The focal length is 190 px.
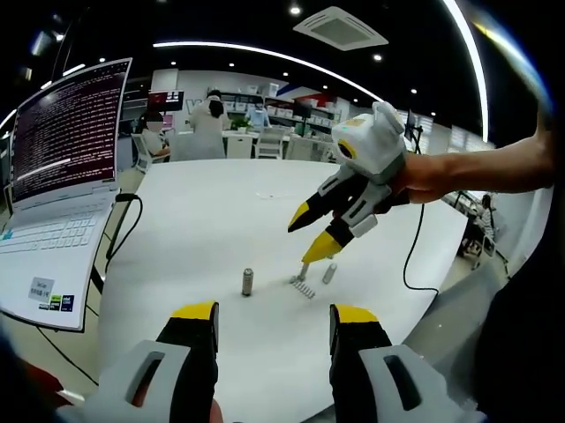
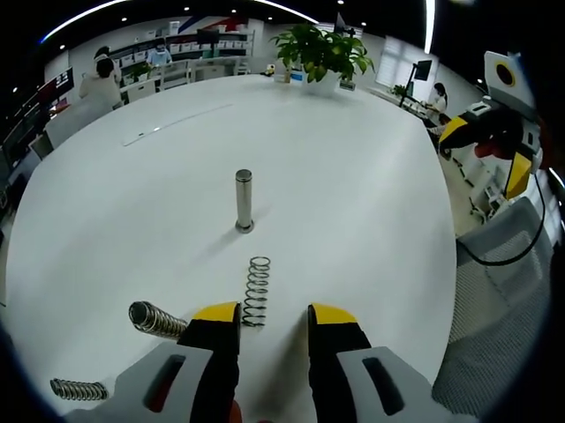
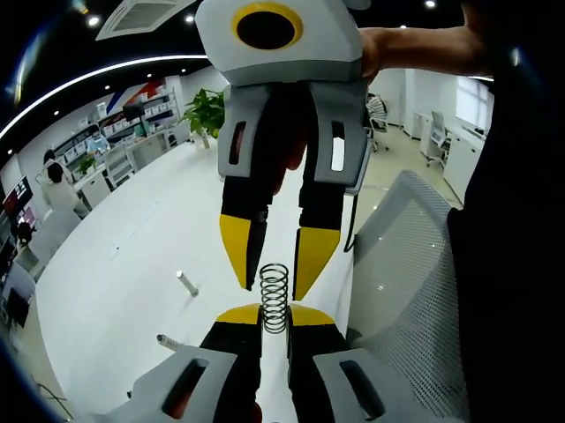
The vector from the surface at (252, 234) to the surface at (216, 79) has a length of 704.8 cm.
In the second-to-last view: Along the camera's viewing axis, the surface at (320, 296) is 13.3 cm out.
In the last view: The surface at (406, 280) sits 20.6 cm from the camera.
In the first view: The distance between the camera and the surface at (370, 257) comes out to 42.8 cm.
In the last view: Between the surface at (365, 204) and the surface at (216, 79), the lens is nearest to the surface at (365, 204).
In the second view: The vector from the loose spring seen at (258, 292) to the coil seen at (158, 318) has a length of 7.7 cm.
